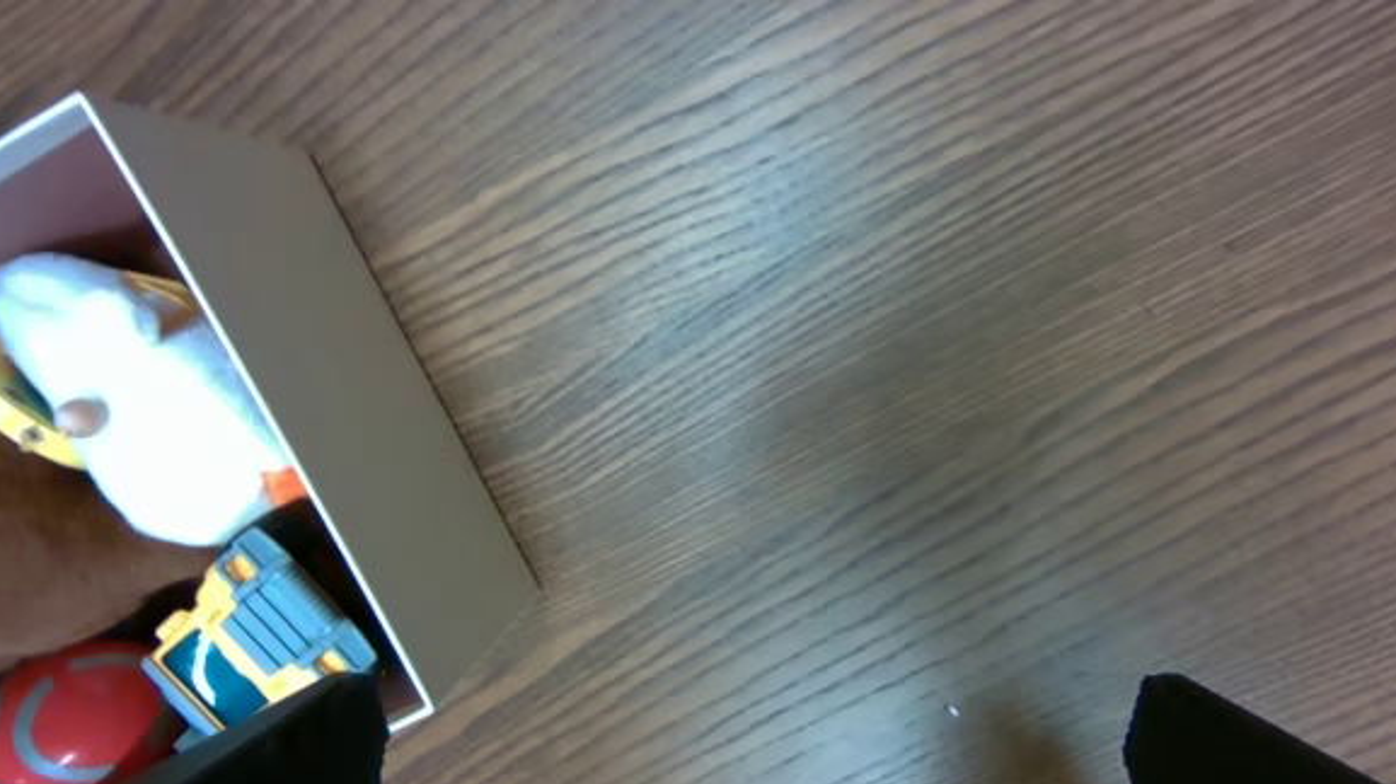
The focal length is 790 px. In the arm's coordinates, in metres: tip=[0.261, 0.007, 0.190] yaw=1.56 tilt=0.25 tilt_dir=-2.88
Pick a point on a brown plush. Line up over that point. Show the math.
Brown plush: pixel (68, 569)
Where the gripper would land: (784, 426)
Error right in the picture ≈ -0.244 m
Error up in the picture ≈ -0.046 m
Picture right, in the arm's axes = (cos(yaw), sin(yaw)) = (cos(1.56), sin(1.56)) = (0.011, 1.000)
Picture up, in the arm's axes = (-sin(yaw), cos(yaw)) = (-1.000, 0.011)
Move = error right × picture right + error up × picture up = -0.244 × (0.011, 1.000) + (-0.046) × (-1.000, 0.011) = (0.043, -0.245) m
Target = tip + move = (0.261, 0.007) + (0.043, -0.245) = (0.304, -0.238) m
Distance to move = √(0.043² + (-0.245)²) = 0.249 m
Lined up before moving (within 0.02 m)? 0.249 ≥ 0.02, so no
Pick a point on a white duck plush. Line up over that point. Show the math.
White duck plush: pixel (129, 366)
Where the gripper would land: (784, 426)
Error right in the picture ≈ -0.200 m
Error up in the picture ≈ 0.027 m
Picture right, in the arm's axes = (cos(yaw), sin(yaw)) = (cos(1.56), sin(1.56)) = (0.011, 1.000)
Picture up, in the arm's axes = (-sin(yaw), cos(yaw)) = (-1.000, 0.011)
Move = error right × picture right + error up × picture up = -0.200 × (0.011, 1.000) + 0.027 × (-1.000, 0.011) = (-0.029, -0.200) m
Target = tip + move = (0.261, 0.007) + (-0.029, -0.200) = (0.232, -0.193) m
Distance to move = √((-0.029)² + (-0.200)²) = 0.202 m
Lined up before moving (within 0.02 m)? 0.202 ≥ 0.02, so no
